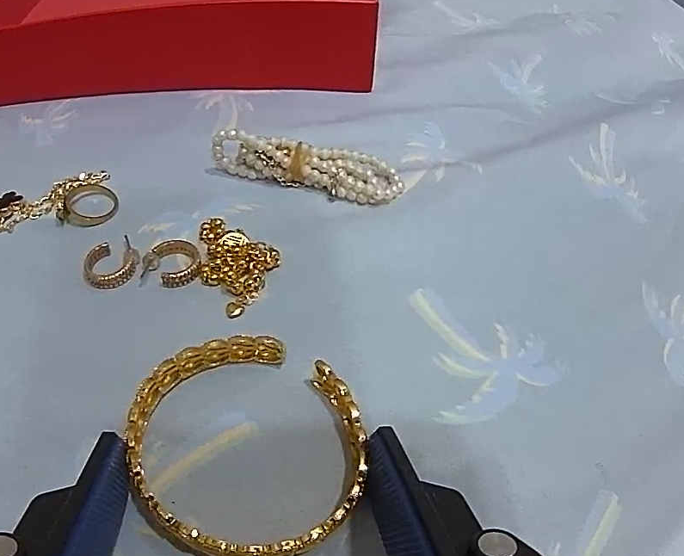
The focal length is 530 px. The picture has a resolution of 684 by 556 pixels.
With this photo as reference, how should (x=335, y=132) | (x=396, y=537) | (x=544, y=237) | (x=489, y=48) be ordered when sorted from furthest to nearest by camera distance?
(x=489, y=48)
(x=335, y=132)
(x=544, y=237)
(x=396, y=537)

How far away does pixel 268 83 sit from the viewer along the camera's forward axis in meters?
0.241

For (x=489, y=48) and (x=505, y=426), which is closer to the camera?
(x=505, y=426)

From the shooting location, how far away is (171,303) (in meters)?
0.154

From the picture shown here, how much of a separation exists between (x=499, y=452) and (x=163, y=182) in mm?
150

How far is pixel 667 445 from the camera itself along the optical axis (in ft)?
0.434

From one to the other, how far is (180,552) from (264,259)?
91 millimetres

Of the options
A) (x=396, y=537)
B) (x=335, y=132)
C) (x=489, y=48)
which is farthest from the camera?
(x=489, y=48)

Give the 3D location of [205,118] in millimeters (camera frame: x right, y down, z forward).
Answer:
(-59, -72, 226)

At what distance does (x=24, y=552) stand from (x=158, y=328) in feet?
0.298

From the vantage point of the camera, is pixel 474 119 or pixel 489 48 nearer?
pixel 474 119

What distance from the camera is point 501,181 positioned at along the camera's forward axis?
0.204 meters

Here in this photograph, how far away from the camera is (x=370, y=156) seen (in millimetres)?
199

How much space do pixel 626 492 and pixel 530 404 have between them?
0.126 ft

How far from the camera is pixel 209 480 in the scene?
118mm

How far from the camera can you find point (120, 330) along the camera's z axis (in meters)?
0.146

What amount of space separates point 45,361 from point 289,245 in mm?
85

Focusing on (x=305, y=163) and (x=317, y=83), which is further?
(x=317, y=83)

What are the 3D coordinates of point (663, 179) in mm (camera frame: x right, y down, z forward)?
(161, -50, 226)

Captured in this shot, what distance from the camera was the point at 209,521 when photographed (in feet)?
0.364

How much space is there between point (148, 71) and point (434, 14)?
7.39 inches

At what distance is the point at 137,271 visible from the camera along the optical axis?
0.531ft

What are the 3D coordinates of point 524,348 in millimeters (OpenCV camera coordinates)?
(55, 20, 153)
